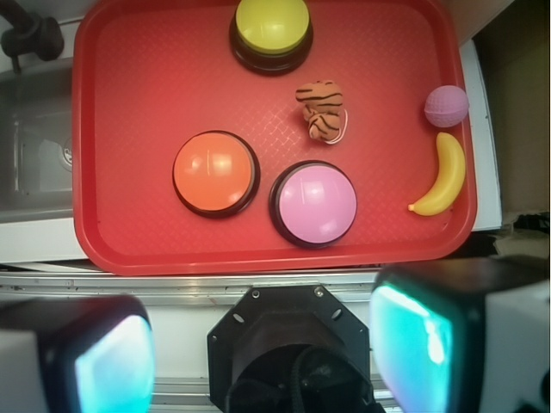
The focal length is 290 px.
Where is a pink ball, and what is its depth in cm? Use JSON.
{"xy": [447, 105], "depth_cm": 25.9}
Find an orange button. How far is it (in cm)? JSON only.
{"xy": [215, 171], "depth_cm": 26.0}
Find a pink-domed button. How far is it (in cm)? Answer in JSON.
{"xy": [314, 202], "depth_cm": 25.8}
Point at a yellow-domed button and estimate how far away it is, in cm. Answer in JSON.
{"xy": [270, 33], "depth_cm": 25.9}
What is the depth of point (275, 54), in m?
0.268
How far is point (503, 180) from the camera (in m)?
0.296
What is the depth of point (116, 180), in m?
0.291
